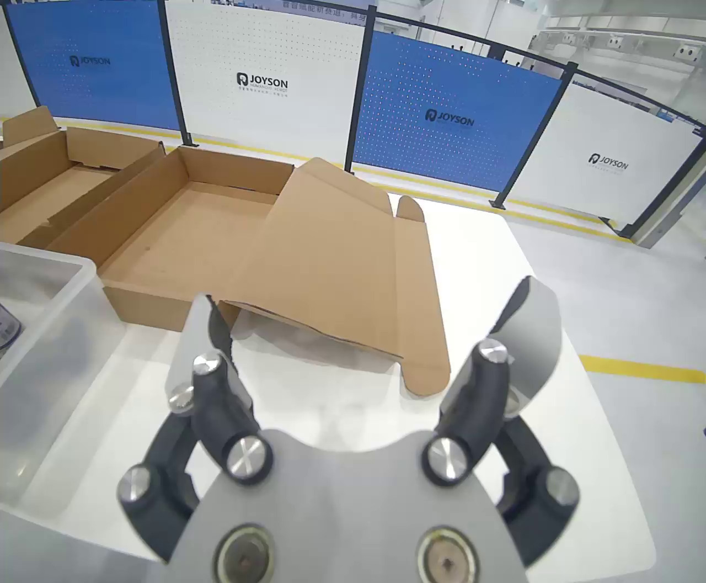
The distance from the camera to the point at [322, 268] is 32.9 centimeters.
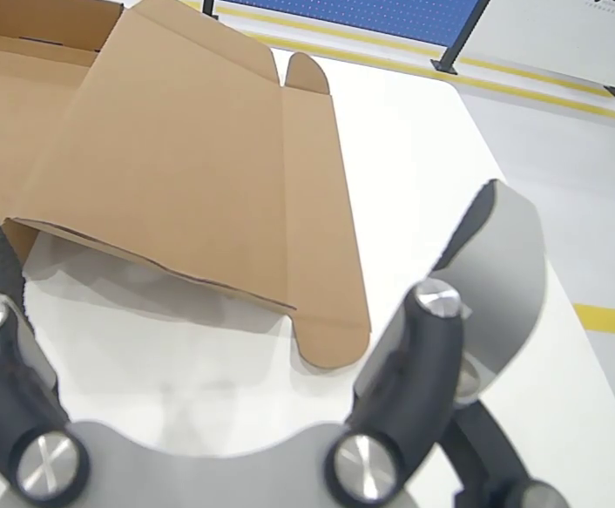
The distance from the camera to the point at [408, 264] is 39.7 centimeters.
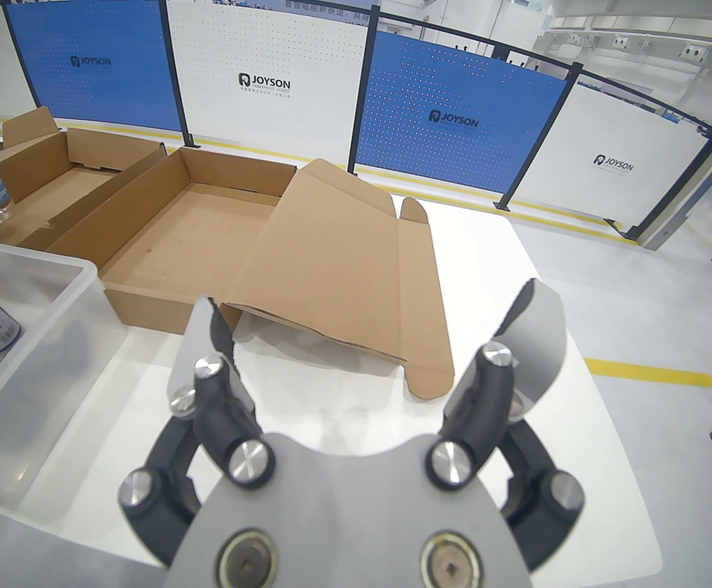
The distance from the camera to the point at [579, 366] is 35.0 centimeters.
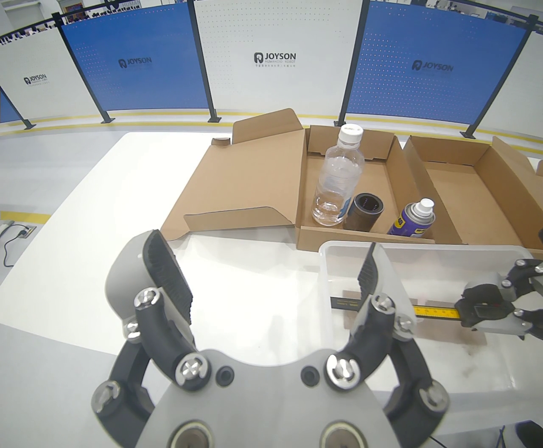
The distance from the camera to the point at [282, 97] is 218.3 centimeters.
